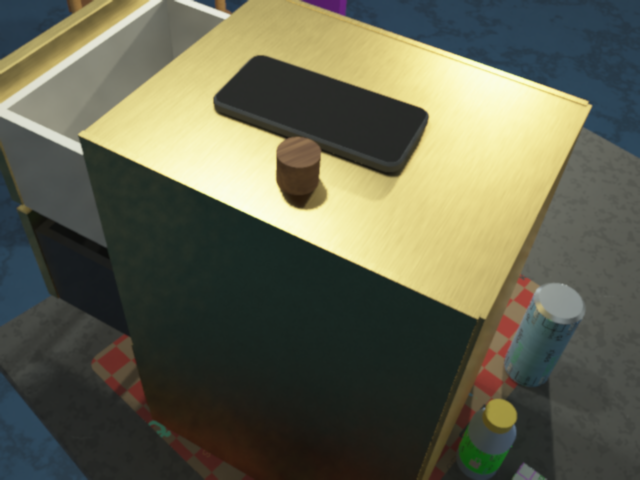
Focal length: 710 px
Operator: Depth check: which is nearer the camera, the bottle or the cylinder at (298, 165)?
A. the bottle
B. the cylinder
Robot: B.
Operator: Hey, how wide's the can at (544, 334)?
A. 10.1 cm
B. 2.4 cm
C. 5.0 cm
Robot: C.
Operator: The cylinder at (298, 165): how wide?
A. 0.2 cm
B. 0.5 cm
C. 1.2 cm
D. 2.6 cm
Robot: D.
Operator: Would you say the can at (544, 334) or the phone is farther from the camera?
A. the can
B. the phone
Robot: A.
